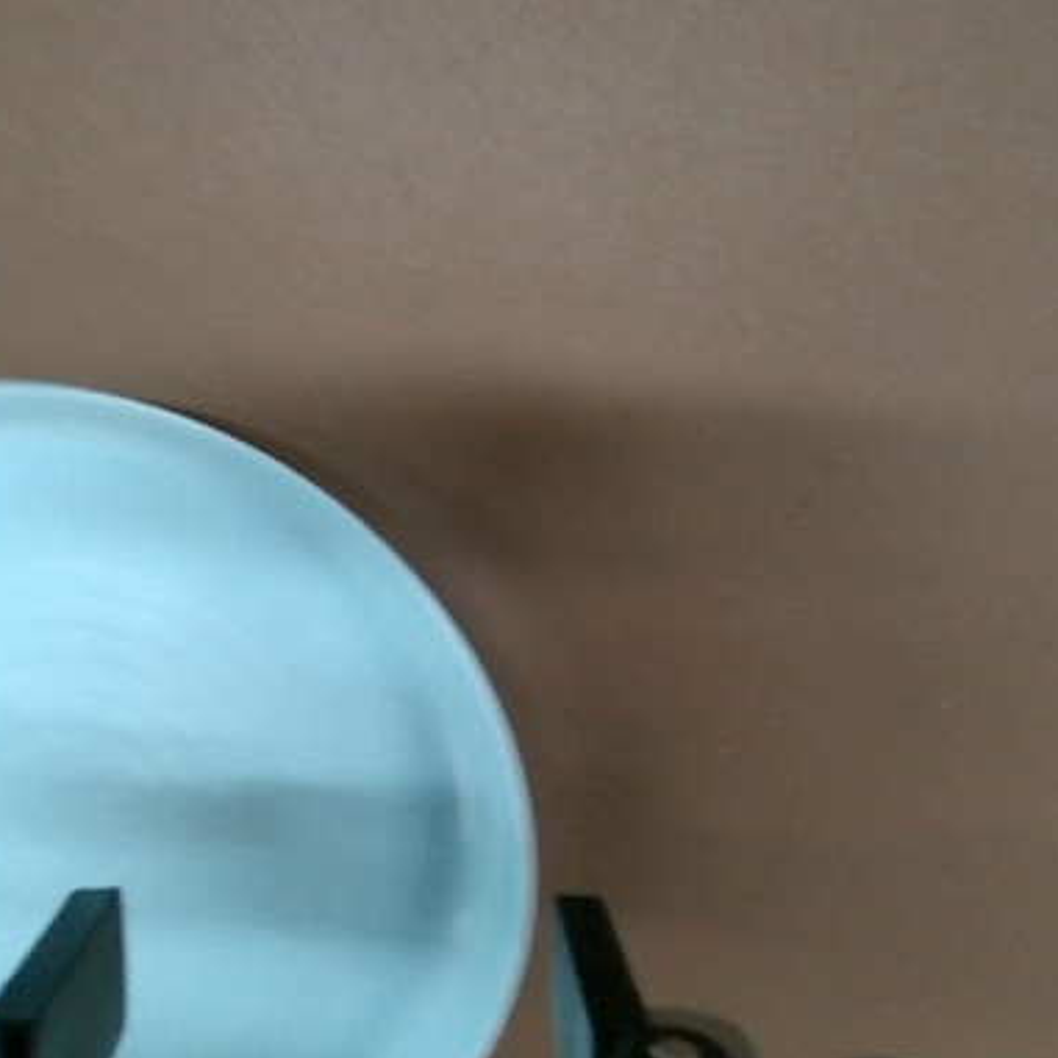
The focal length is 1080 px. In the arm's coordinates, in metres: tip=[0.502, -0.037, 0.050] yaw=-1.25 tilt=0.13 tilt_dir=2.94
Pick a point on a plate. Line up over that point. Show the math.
Plate: at (20, 692)
Spot straight below the gripper: (374, 801)
Gap right in the image ~ -0.070 m
Gap up in the image ~ 0.021 m
Image right, in the arm's axes = (cos(yaw), sin(yaw)) = (cos(-1.25), sin(-1.25)) = (0.315, -0.949)
Image up, in the arm's axes = (-sin(yaw), cos(yaw)) = (0.949, 0.315)
Move = gap right * image right + gap up * image up = -0.070 * (0.315, -0.949) + 0.021 * (0.949, 0.315) = (-0.002, 0.073) m
Target = tip + move = (0.502, -0.037) + (-0.002, 0.073) = (0.500, 0.036) m
Length of the move = sqrt((-0.002)**2 + 0.073**2) = 0.073 m
Lined up before moving (within 0.02 m)? 0.073 >= 0.02, so no
